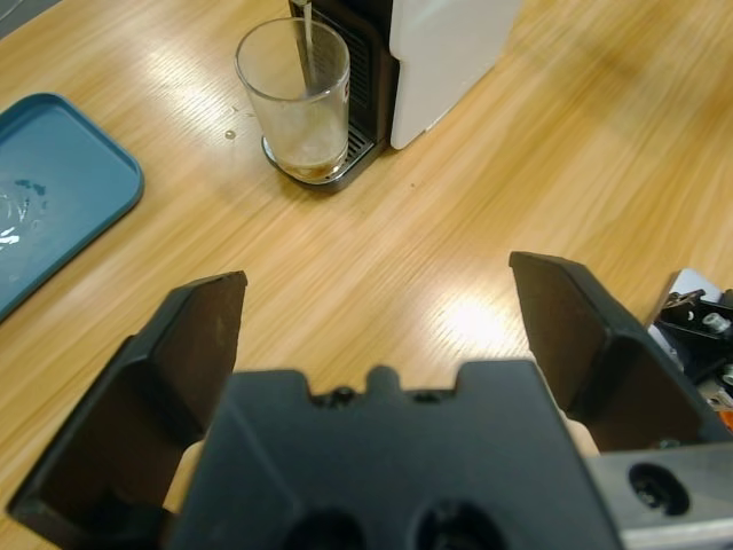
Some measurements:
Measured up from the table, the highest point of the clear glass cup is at 10.5cm.
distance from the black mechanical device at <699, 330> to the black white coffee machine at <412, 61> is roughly 30.2cm
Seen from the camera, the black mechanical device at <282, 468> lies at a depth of 4.6cm.
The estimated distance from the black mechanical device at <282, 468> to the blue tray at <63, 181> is 38.5cm.
